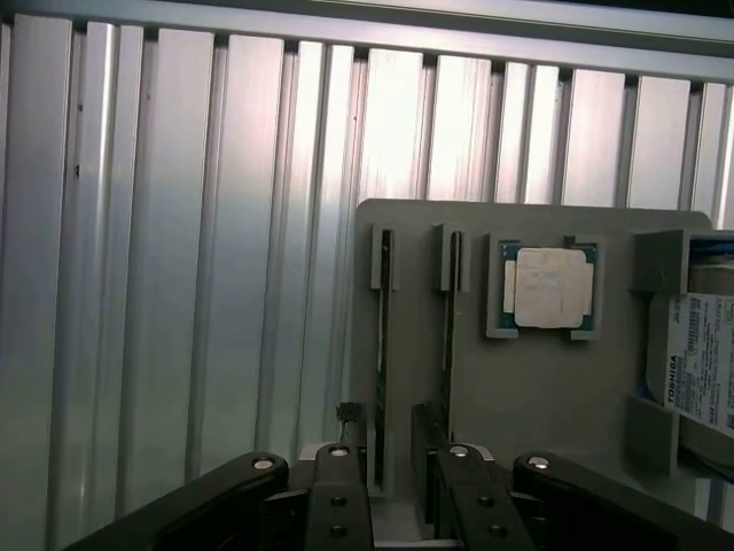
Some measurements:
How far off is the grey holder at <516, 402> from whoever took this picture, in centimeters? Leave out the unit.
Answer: 25.9
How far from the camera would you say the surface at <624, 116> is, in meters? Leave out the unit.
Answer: 0.266
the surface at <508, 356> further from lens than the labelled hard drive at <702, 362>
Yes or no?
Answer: yes
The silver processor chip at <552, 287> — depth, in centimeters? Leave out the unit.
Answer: 24.5
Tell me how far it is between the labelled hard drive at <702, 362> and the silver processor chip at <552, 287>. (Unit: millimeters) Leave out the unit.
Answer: 76
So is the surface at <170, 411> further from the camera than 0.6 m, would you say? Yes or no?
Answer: no
